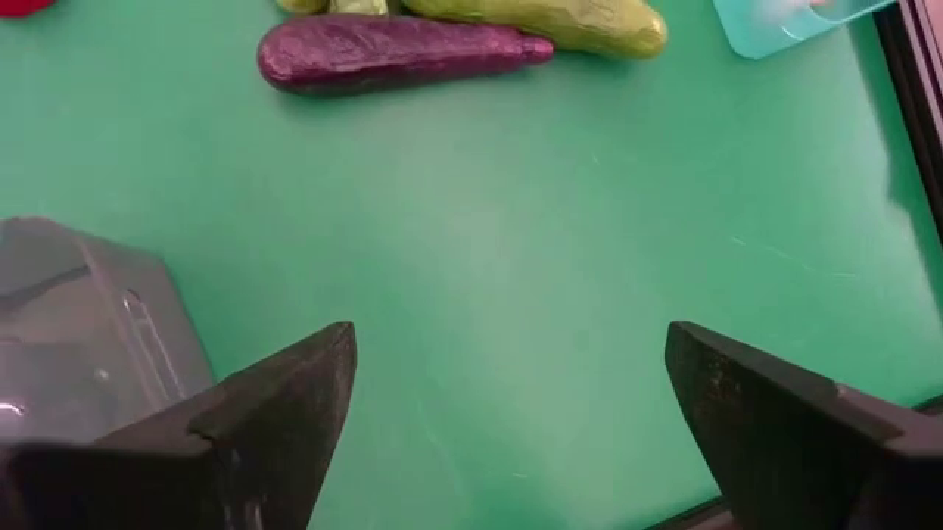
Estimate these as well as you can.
Query: Which edge of the image, right or left, is the gripper closer to than the long purple eggplant is?
Result: right
Query: Turning the photo 90 degrees so its left edge becomes the bottom, would the long purple eggplant be below or above the gripper?
Result: below
